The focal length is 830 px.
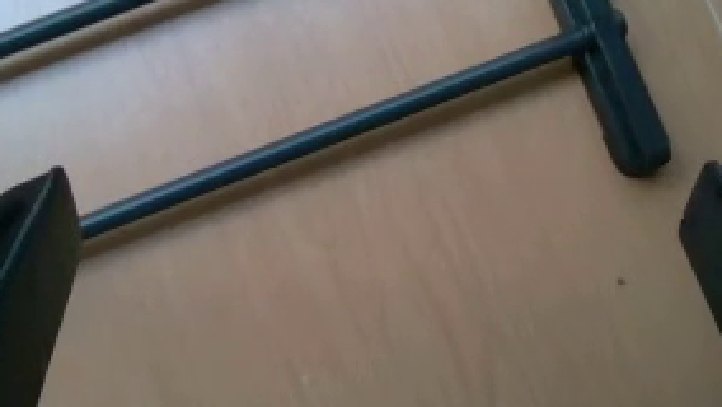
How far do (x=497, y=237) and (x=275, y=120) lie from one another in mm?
197

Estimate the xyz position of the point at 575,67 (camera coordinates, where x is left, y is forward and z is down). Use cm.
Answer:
(-17.0, 66.5, -10.7)

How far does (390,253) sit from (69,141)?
26.7cm

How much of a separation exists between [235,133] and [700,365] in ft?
1.34

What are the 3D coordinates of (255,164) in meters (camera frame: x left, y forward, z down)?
(0.082, 0.638, -0.030)

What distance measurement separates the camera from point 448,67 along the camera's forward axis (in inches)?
26.08

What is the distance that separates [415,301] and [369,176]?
4.08 inches

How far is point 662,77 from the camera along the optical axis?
2.202 feet

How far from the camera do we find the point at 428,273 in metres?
0.65

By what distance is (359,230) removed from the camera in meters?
0.65

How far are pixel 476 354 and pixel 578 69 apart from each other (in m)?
0.24

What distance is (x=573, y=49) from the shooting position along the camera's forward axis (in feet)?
2.14

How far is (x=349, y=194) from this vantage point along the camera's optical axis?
0.65 meters

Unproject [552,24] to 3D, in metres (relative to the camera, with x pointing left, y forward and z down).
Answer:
(-0.153, 0.671, -0.143)

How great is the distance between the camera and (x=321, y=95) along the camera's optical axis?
655mm

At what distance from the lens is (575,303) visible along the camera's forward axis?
64.8cm

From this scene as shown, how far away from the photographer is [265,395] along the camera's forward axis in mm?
628

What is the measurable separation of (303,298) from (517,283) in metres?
0.17
